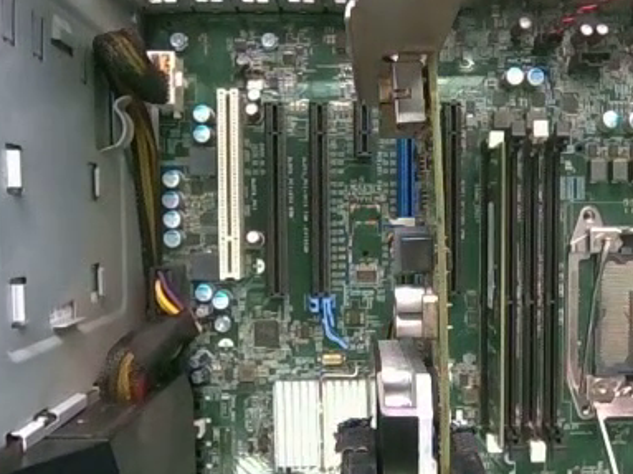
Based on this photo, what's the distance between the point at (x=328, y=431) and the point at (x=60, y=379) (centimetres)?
13.3 centimetres
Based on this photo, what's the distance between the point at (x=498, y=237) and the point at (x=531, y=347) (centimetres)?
5.5 centimetres
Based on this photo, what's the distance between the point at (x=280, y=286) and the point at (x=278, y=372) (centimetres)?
4.2 centimetres
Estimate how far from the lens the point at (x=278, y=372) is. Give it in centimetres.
30.9 centimetres
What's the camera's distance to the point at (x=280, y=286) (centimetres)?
30.1 centimetres
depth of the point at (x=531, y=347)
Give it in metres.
0.301 metres
